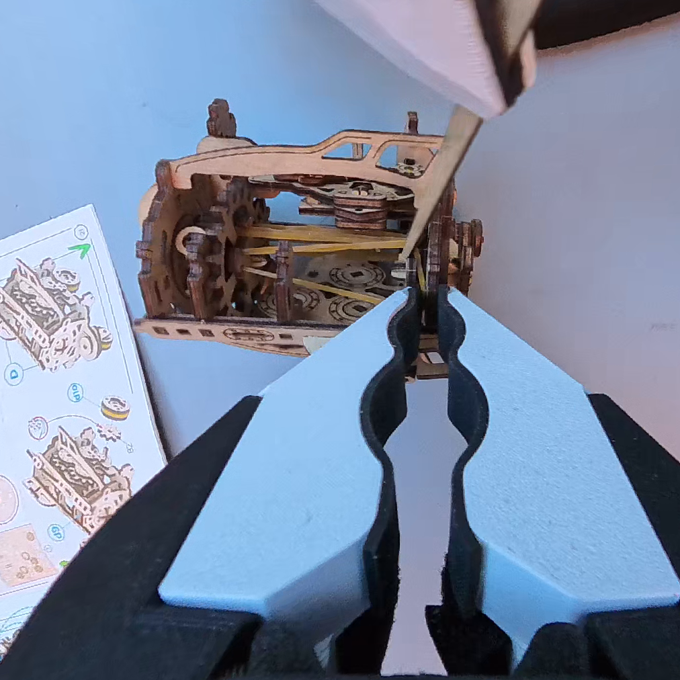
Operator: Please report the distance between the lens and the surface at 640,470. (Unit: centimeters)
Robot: Estimated at 7.4 cm.
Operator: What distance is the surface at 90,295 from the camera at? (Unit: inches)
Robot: The camera is 10.0 in from the surface at 90,295.
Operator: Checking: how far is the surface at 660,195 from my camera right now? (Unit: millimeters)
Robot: About 177 mm from the camera.
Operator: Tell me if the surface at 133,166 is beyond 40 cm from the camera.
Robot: No
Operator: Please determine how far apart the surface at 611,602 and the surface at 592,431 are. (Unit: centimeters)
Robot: 2.9 cm or so.
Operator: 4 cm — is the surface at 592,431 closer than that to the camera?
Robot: No
